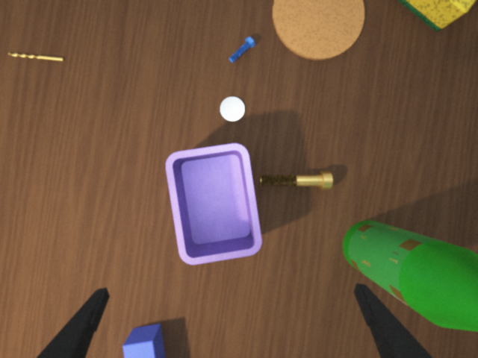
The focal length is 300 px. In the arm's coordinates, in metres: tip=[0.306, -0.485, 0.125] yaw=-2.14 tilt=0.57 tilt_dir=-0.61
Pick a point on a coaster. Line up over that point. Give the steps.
Coaster: at (318, 26)
Where the gripper would land: (227, 219)
Offset right in the picture ≈ 0.095 m
Offset up in the picture ≈ 0.196 m
Picture right, in the arm's axes = (cos(yaw), sin(yaw)) = (cos(-2.14), sin(-2.14)) = (-0.539, -0.842)
Picture up, in the arm's axes = (-sin(yaw), cos(yaw)) = (0.842, -0.539)
Move = offset right · picture right + offset up · picture up = 0.095 · (-0.539, -0.842) + 0.196 · (0.842, -0.539) = (0.114, -0.186) m
New position = tip + move = (0.306, -0.485) + (0.114, -0.186) = (0.420, -0.671) m
Length of the move = √(0.114² + (-0.186)²) = 0.218 m
Lined up before the move (within 0.02 m)? 0.218 ≥ 0.02, so no
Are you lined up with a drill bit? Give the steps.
Drill bit: at (37, 57)
Where the gripper would land: (227, 219)
Offset right in the picture ≈ -0.185 m
Offset up in the picture ≈ 0.164 m
Picture right, in the arm's axes = (cos(yaw), sin(yaw)) = (cos(-2.14), sin(-2.14)) = (-0.539, -0.842)
Picture up, in the arm's axes = (-sin(yaw), cos(yaw)) = (0.842, -0.539)
Move = offset right · picture right + offset up · picture up = -0.185 · (-0.539, -0.842) + 0.164 · (0.842, -0.539) = (0.238, 0.067) m
New position = tip + move = (0.306, -0.485) + (0.238, 0.067) = (0.544, -0.418) m
Length of the move = √(0.238² + 0.067²) = 0.247 m
Lined up (within 0.02 m)? 0.247 ≥ 0.02, so no
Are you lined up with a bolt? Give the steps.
Bolt: at (299, 180)
Where the gripper would land: (227, 219)
Offset right in the picture ≈ 0.070 m
Offset up in the picture ≈ 0.039 m
Picture right, in the arm's axes = (cos(yaw), sin(yaw)) = (cos(-2.14), sin(-2.14)) = (-0.539, -0.842)
Picture up, in the arm's axes = (-sin(yaw), cos(yaw)) = (0.842, -0.539)
Move = offset right · picture right + offset up · picture up = 0.070 · (-0.539, -0.842) + 0.039 · (0.842, -0.539) = (-0.005, -0.080) m
New position = tip + move = (0.306, -0.485) + (-0.005, -0.080) = (0.301, -0.565) m
Length of the move = √((-0.005)² + (-0.080)²) = 0.080 m
Lined up (within 0.02 m)? 0.080 ≥ 0.02, so no
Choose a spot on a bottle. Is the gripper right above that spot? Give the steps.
Bottle: at (418, 271)
Where the gripper would land: (227, 219)
Offset right in the picture ≈ 0.123 m
Offset up in the picture ≈ -0.019 m
Picture right, in the arm's axes = (cos(yaw), sin(yaw)) = (cos(-2.14), sin(-2.14)) = (-0.539, -0.842)
Picture up, in the arm's axes = (-sin(yaw), cos(yaw)) = (0.842, -0.539)
Move = offset right · picture right + offset up · picture up = 0.123 · (-0.539, -0.842) + (-0.019) · (0.842, -0.539) = (-0.082, -0.093) m
New position = tip + move = (0.306, -0.485) + (-0.082, -0.093) = (0.224, -0.578) m
Length of the move = √((-0.082)² + (-0.093)²) = 0.124 m
Lined up (within 0.02 m)? 0.124 ≥ 0.02, so no
